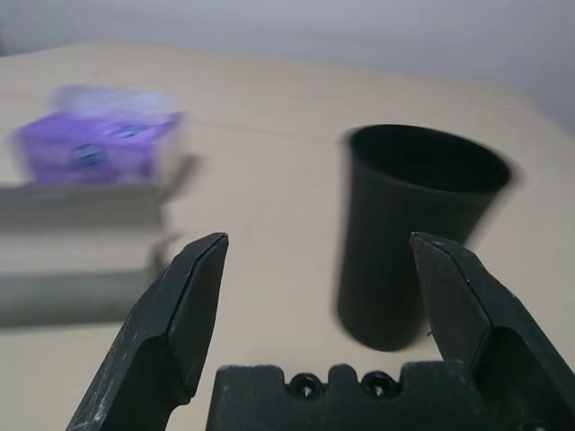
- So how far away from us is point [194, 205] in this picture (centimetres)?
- around 33.5 centimeters
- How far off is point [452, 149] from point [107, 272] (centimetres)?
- around 21.6 centimeters
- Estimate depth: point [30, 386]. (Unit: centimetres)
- around 17.9 centimeters
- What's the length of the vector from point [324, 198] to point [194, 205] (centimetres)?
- around 12.9 centimeters
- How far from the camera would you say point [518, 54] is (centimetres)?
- around 94.3 centimeters
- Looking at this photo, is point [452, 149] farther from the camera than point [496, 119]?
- no
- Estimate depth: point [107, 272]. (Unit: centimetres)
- around 21.3 centimeters
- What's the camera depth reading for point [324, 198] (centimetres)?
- around 36.1 centimeters
